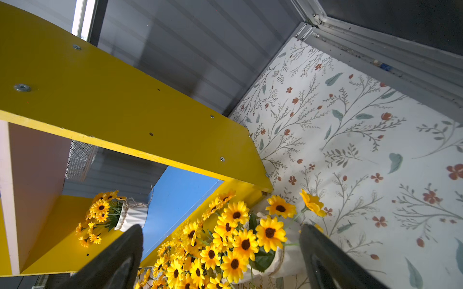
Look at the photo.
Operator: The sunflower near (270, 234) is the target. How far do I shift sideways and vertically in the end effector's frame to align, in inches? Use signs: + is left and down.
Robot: (-2.2, 3.7)
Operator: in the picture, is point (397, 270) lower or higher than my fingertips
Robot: lower
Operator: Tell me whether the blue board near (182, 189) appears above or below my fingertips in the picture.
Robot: above
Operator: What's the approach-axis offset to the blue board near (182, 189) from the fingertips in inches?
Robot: 9.8
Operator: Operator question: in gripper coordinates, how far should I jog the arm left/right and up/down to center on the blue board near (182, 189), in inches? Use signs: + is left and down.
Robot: (4.2, 7.5)
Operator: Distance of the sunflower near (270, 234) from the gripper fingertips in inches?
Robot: 5.0
